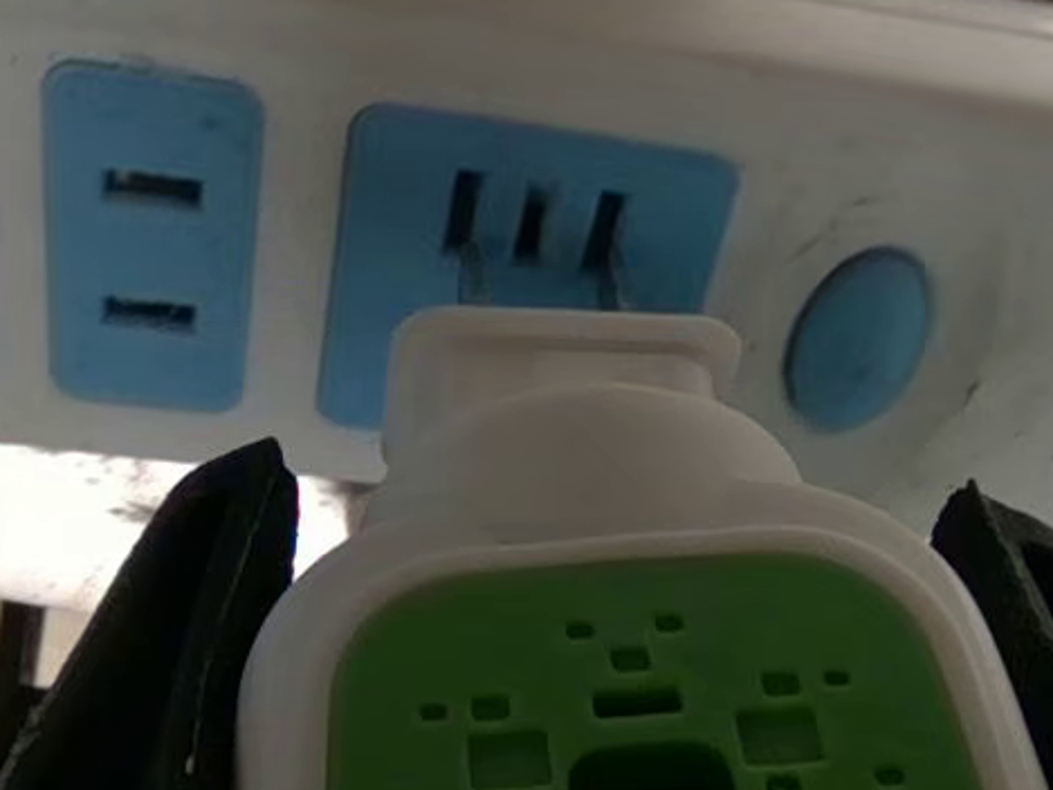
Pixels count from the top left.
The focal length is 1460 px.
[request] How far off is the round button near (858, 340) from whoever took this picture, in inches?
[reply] Close to 5.6 in.
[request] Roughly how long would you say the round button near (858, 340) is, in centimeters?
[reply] Roughly 1.9 cm.
